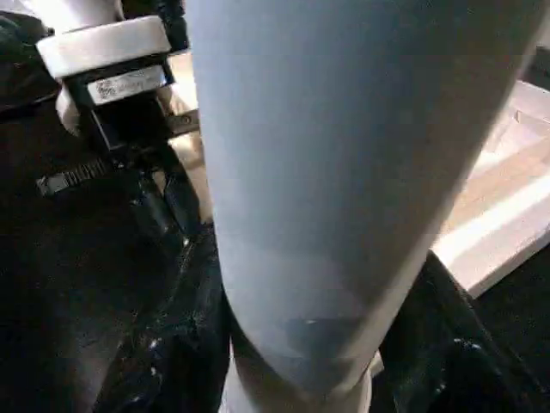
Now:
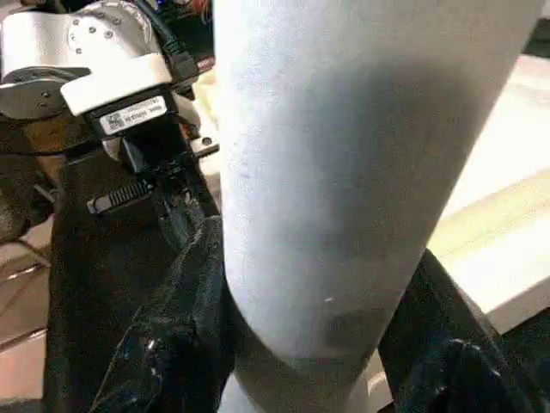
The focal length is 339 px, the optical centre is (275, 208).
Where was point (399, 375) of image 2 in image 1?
on the gripper
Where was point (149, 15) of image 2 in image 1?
out of view
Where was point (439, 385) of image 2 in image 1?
on the gripper
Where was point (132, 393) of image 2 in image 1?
on the gripper
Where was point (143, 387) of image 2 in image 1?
on the gripper
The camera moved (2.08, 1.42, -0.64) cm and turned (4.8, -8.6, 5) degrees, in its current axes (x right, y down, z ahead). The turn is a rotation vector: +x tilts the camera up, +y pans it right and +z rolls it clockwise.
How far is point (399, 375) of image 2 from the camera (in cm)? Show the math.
In image 1: it moves with the camera, so can't triangulate
Estimated depth: about 7.4 cm
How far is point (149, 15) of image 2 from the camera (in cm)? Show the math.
In image 1: out of view, so can't triangulate
Estimated depth: about 21.0 cm
